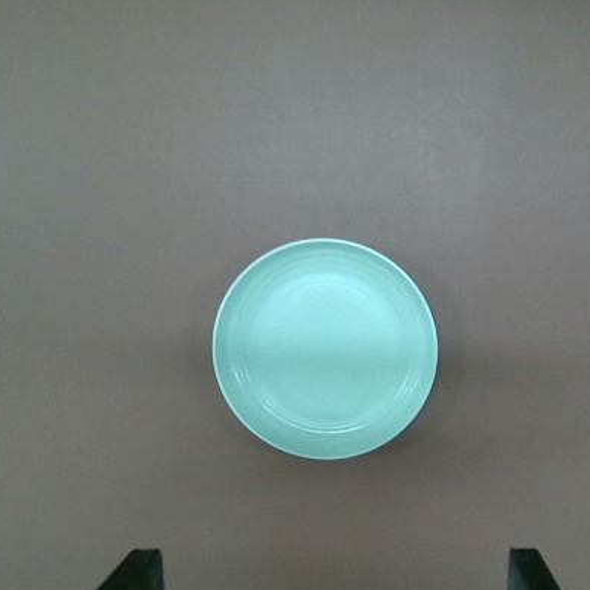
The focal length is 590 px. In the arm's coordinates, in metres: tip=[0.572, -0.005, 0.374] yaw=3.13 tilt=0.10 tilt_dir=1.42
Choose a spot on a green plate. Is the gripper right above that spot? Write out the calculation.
Green plate: at (325, 347)
Going straight down, the gripper lands at: (368, 331)
Offset right in the picture ≈ -0.040 m
Offset up in the picture ≈ -0.014 m
Picture right, in the arm's axes = (cos(yaw), sin(yaw)) = (cos(3.13), sin(3.13)) = (-1.000, 0.012)
Picture up, in the arm's axes = (-sin(yaw), cos(yaw)) = (-0.012, -1.000)
Move = offset right × picture right + offset up × picture up = -0.040 × (-1.000, 0.012) + (-0.014) × (-0.012, -1.000) = (0.040, 0.014) m
Goal = tip + move = (0.572, -0.005) + (0.040, 0.014) = (0.612, 0.009) m
Distance to move = √(0.040² + 0.014²) = 0.042 m
Lined up (within 0.02 m)? 0.042 ≥ 0.02, so no
